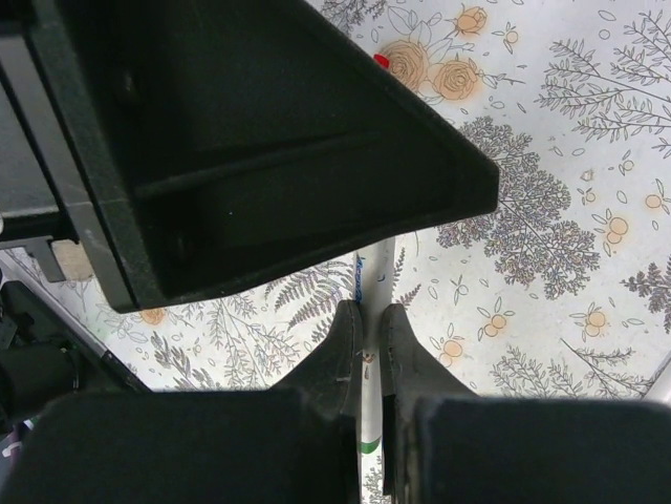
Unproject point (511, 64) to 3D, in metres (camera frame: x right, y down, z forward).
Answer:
(0.115, -0.122, 0.286)

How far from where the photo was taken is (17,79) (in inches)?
2.95

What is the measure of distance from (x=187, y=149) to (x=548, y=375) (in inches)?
10.81

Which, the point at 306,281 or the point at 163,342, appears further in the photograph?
the point at 163,342

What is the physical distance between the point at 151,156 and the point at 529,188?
25.5cm

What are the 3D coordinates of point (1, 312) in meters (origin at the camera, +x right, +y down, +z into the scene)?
(-0.316, 0.058, 0.458)

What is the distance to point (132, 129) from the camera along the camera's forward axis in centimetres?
8.4

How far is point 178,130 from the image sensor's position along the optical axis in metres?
0.090

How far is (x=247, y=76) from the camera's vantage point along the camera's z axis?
87 millimetres

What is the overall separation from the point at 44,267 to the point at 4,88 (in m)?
0.032

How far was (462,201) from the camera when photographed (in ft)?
0.352

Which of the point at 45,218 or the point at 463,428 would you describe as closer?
the point at 463,428

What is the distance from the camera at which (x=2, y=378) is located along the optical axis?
370 millimetres

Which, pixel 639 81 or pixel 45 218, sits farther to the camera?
pixel 639 81

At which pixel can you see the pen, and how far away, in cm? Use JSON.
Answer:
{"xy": [377, 278], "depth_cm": 13.6}

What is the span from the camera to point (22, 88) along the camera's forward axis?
0.076 metres

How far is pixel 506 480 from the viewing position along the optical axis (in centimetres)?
2.9
